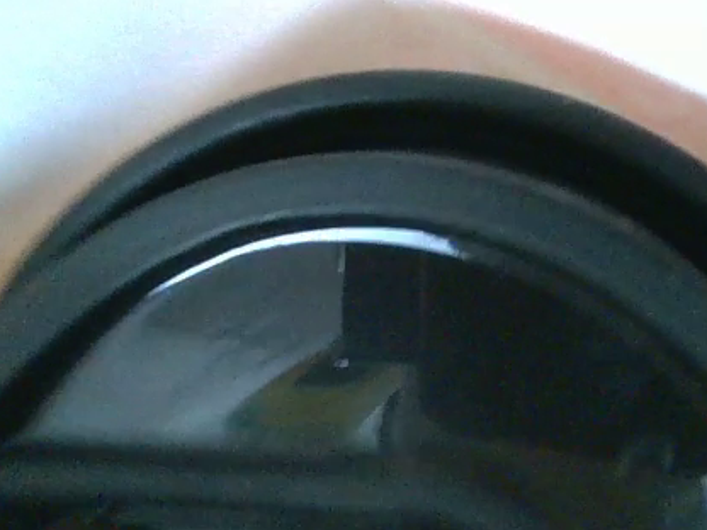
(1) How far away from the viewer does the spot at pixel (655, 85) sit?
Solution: Around 17.1 centimetres.
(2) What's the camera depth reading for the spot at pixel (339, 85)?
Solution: Around 17.3 centimetres.
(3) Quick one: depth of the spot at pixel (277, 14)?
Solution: Around 19.4 centimetres.
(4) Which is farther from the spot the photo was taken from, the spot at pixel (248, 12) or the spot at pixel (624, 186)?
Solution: The spot at pixel (248, 12).
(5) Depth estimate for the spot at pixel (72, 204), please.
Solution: Around 20.2 centimetres.
